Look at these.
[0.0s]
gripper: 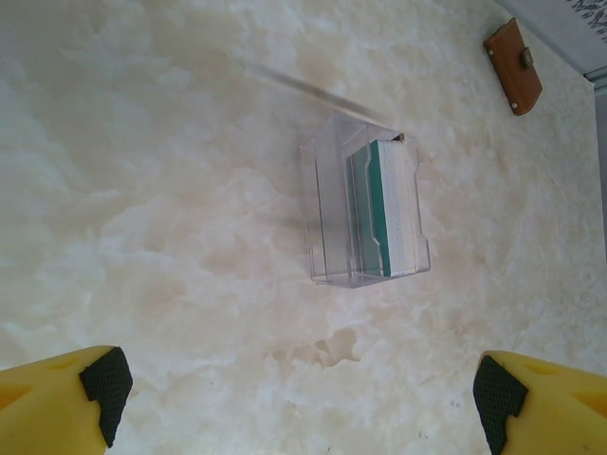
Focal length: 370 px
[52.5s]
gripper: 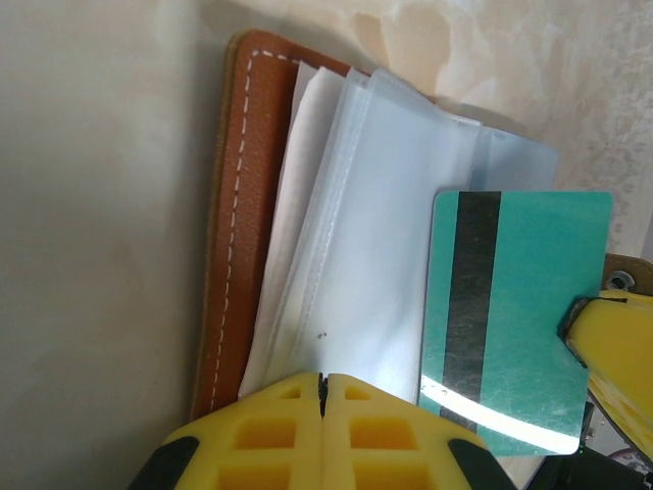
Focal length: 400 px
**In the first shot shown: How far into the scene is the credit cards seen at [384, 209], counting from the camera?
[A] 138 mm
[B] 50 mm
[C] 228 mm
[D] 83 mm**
[C]

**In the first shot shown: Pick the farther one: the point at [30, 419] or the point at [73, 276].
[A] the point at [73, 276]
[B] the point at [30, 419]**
[A]

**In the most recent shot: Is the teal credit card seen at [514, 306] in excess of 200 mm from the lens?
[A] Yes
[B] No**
[B]

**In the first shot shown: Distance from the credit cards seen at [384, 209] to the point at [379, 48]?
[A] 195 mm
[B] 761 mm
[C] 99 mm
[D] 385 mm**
[A]

